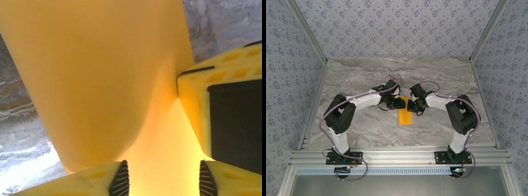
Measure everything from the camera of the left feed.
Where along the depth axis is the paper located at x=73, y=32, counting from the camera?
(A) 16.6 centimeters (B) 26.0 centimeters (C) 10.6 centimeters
C
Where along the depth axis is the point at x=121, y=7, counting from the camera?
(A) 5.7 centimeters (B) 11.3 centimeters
B
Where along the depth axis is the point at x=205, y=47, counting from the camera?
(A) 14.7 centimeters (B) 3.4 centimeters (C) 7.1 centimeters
A
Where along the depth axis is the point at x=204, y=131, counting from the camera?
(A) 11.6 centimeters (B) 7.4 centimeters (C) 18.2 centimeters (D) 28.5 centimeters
A
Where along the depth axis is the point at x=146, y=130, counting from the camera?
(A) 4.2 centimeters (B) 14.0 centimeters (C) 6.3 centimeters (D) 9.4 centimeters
B
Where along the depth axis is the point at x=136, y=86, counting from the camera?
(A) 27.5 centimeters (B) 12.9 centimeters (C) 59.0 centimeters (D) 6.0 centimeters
B
